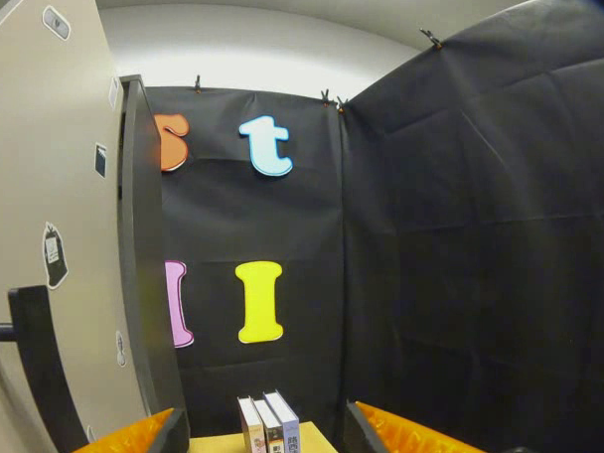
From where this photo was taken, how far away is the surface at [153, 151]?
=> 0.594 metres
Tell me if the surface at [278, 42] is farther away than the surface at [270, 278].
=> yes
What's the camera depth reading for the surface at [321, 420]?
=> 1.063 metres
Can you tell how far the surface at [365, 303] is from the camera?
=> 1.088 metres
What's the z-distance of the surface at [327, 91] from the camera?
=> 1.364 metres
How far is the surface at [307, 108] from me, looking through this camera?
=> 1.282 metres
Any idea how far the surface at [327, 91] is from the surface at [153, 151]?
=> 1.028 metres
